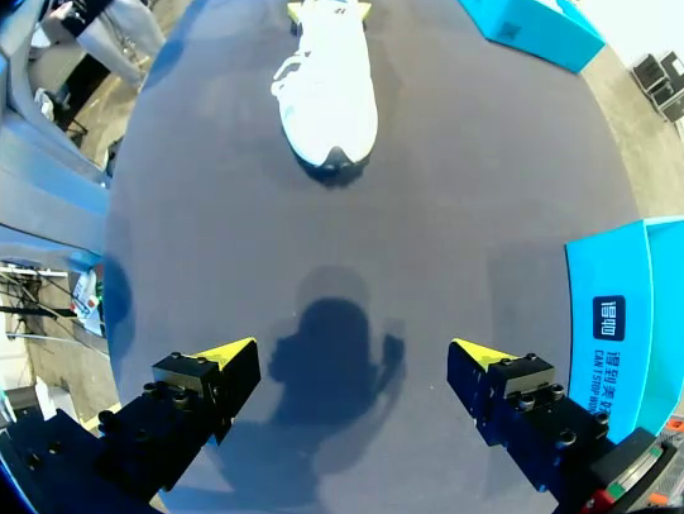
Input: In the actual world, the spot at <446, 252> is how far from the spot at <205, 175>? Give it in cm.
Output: 29.1cm
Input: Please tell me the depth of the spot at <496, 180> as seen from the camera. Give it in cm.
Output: 28.3cm
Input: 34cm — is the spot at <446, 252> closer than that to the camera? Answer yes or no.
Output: yes
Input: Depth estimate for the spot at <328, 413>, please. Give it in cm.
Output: 24.6cm
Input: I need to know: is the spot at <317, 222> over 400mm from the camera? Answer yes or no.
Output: no
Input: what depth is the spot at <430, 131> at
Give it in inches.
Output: 11.4in
